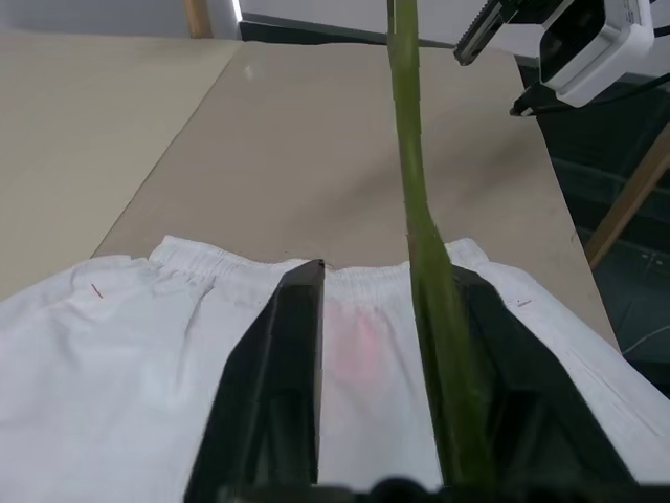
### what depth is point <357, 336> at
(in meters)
Roughly 0.256 m.

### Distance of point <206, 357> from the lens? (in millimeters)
Point <206, 357> sits about 243 mm away.

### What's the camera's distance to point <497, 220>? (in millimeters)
341 mm from the camera.

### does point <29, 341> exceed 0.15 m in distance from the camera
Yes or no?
yes

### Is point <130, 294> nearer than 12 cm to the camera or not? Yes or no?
no

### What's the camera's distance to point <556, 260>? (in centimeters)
Depth: 31.1 cm.

